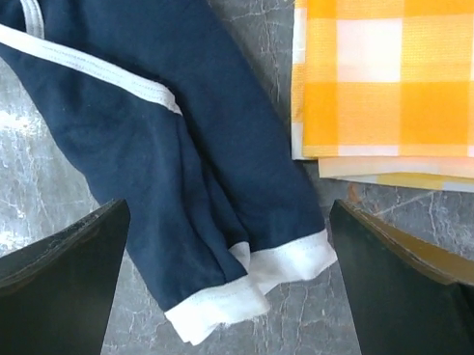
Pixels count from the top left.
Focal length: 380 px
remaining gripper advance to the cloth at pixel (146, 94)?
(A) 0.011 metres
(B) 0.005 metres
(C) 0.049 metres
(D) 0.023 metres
(C)
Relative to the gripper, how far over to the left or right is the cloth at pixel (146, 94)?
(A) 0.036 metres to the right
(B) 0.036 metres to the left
(B)
